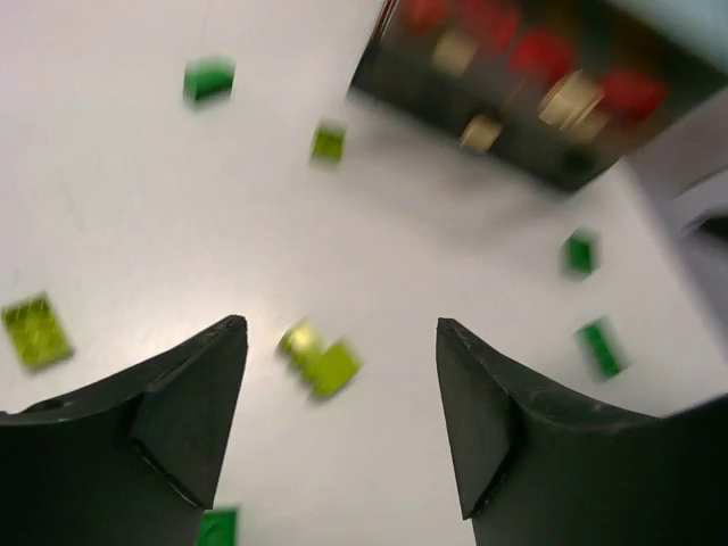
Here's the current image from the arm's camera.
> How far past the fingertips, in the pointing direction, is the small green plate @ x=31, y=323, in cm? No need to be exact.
10
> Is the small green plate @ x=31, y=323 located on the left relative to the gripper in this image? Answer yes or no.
Yes
